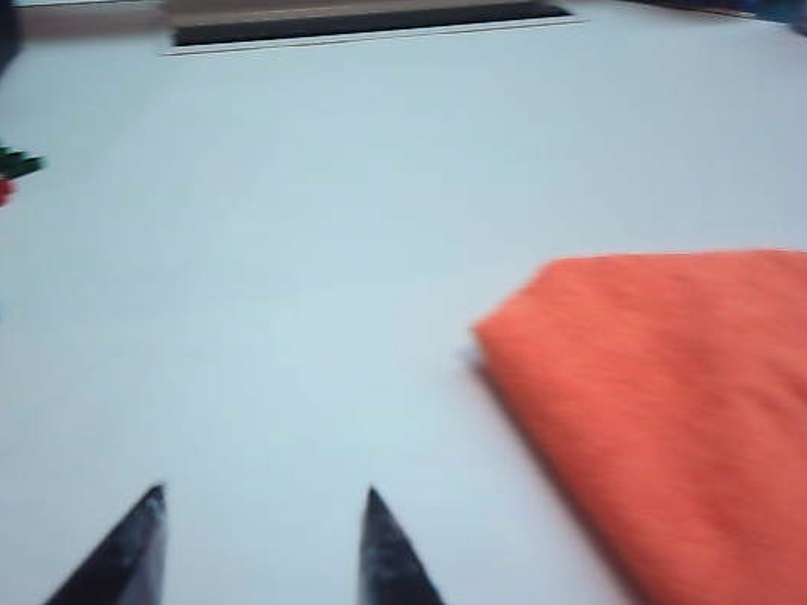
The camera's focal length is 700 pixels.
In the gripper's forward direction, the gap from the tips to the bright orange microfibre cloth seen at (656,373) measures 147 mm.
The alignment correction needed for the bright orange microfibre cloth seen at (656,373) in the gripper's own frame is 132 mm right and 98 mm down.
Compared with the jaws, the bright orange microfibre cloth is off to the right.
